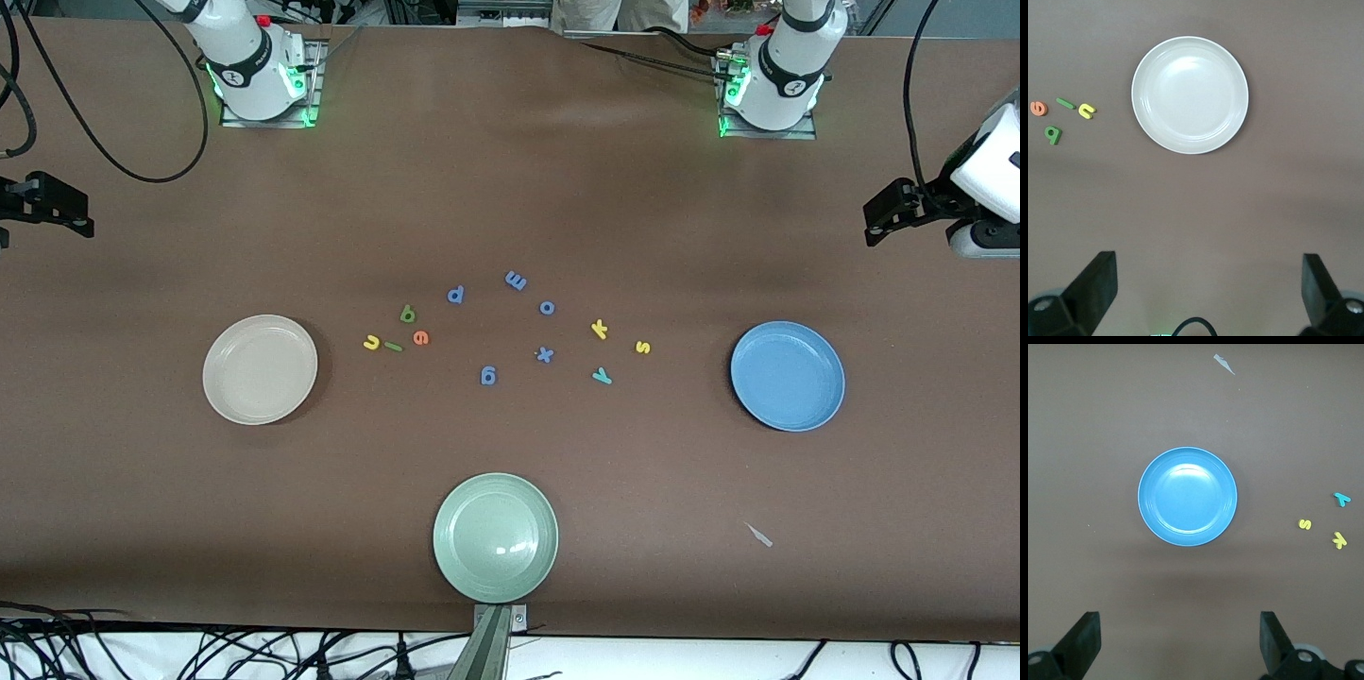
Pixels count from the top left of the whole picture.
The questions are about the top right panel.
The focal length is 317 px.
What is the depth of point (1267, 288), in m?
0.65
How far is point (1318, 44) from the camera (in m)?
0.54
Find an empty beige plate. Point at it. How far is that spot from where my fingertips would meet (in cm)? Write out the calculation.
Where the fingertips would meet: pixel (1212, 260), depth ≈ 16.4 cm
Empty beige plate: pixel (1189, 94), depth ≈ 55.5 cm
Ahead = object depth - fingertip depth = 55.5 - 16.4 = 39.1 cm
Right of the fingertips ≈ -6.7 cm
Down from the fingertips ≈ -14.9 cm
Total distance = √(ahead² + right² + down²) = √(39.1² + (-6.7)² + (-14.9)²) = 42.4 cm
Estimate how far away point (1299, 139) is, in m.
0.57
